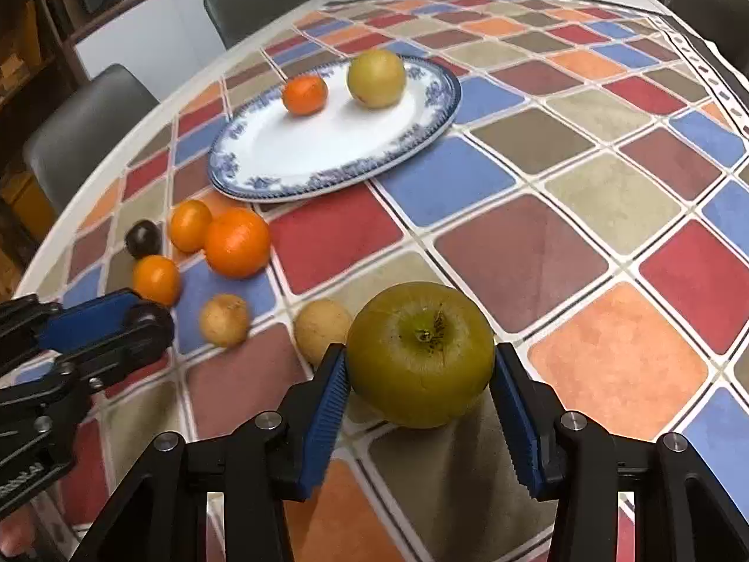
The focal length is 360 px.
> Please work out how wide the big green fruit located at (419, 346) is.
Around 4.5 cm.
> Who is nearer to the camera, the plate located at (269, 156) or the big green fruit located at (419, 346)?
The big green fruit.
